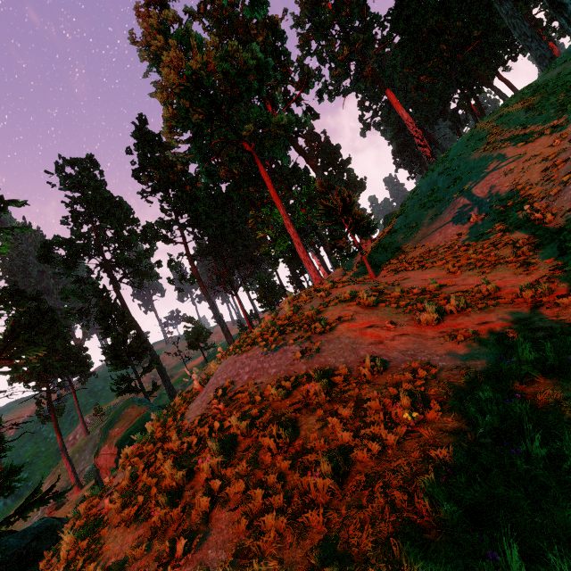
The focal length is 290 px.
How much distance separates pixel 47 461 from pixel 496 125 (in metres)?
77.3

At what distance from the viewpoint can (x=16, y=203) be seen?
29.2 metres

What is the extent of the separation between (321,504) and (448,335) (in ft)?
14.2

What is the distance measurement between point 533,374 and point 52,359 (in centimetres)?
4040

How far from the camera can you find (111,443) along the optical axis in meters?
16.6

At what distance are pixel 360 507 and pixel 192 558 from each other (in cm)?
248

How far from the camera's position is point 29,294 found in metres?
34.3

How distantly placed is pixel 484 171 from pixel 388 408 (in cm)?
1740

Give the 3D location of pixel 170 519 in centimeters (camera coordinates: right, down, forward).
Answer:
(-183, 373, 455)

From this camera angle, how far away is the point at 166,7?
2055cm

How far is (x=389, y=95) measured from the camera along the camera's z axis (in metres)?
35.9

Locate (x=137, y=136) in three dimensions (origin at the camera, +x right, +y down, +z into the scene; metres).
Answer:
(-17.96, -18.06, 34.72)

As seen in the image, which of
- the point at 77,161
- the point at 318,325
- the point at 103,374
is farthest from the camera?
the point at 103,374

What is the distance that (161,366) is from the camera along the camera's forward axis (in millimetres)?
34812

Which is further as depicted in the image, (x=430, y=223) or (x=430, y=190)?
(x=430, y=190)

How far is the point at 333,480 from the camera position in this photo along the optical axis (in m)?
3.50

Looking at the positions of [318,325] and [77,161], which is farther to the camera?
[77,161]

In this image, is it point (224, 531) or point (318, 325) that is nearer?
point (224, 531)

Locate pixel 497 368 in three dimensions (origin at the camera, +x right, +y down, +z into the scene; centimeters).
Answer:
(343, 135, 462)

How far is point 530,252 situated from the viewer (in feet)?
32.0

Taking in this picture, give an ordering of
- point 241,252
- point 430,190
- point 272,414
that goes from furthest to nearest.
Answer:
point 241,252
point 430,190
point 272,414

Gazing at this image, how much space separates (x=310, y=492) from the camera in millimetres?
3744

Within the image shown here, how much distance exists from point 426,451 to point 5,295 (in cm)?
4282
